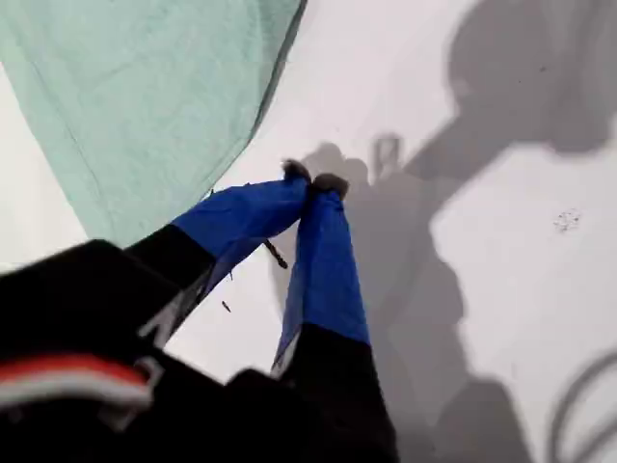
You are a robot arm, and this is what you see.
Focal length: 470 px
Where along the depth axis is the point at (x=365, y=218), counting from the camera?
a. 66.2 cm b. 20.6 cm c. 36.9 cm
b.
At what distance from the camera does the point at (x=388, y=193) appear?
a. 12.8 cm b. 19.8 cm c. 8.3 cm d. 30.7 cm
b.
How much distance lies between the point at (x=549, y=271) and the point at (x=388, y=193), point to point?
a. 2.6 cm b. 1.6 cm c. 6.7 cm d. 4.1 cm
c.
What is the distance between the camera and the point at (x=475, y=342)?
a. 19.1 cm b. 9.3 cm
a.
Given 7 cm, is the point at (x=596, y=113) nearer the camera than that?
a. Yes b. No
b.
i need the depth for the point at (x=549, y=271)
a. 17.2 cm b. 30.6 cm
a.
